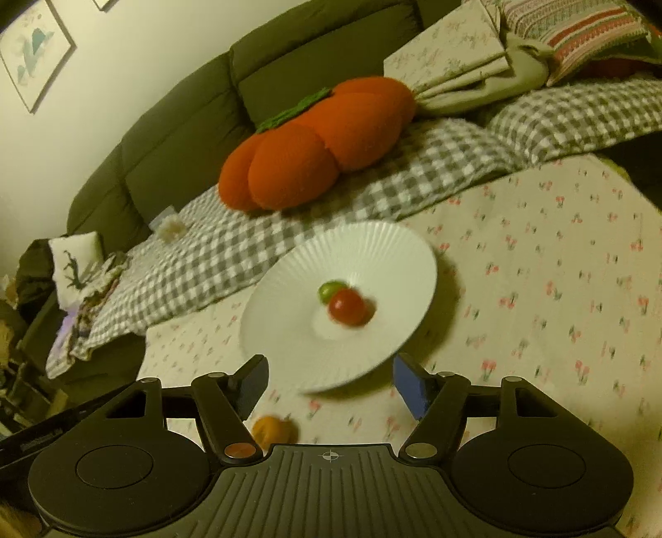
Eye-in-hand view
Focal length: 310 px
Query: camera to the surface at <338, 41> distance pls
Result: I'd estimate 0.65 meters.
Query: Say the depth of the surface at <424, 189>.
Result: About 0.37 meters from the camera.
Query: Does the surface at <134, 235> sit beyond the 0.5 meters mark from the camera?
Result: yes
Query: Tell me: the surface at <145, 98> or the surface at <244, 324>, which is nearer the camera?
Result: Should be the surface at <244, 324>.
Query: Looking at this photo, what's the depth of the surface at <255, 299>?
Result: About 0.35 meters from the camera.
